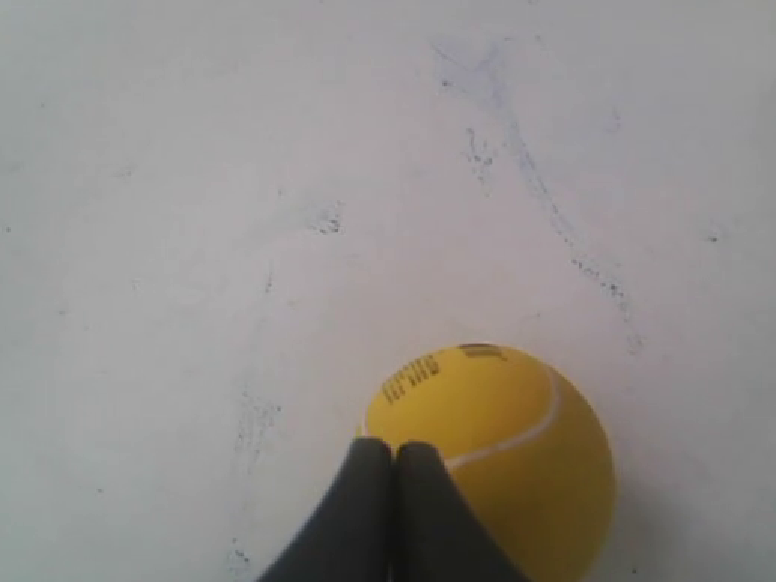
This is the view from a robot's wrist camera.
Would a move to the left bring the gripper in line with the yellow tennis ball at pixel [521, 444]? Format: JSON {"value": false}
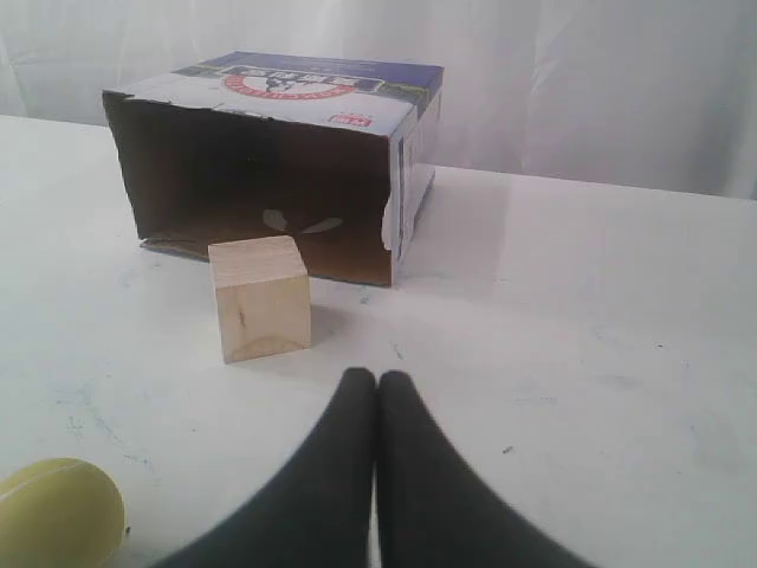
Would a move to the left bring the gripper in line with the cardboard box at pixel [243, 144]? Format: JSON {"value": true}
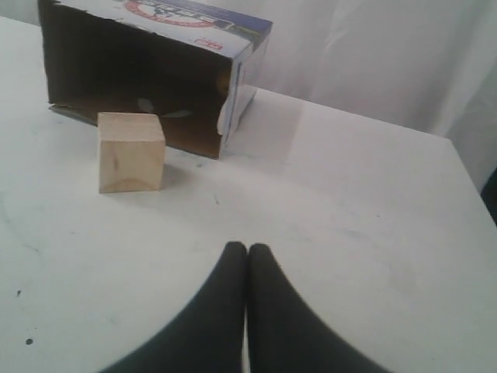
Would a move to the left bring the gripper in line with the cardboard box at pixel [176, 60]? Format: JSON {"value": true}
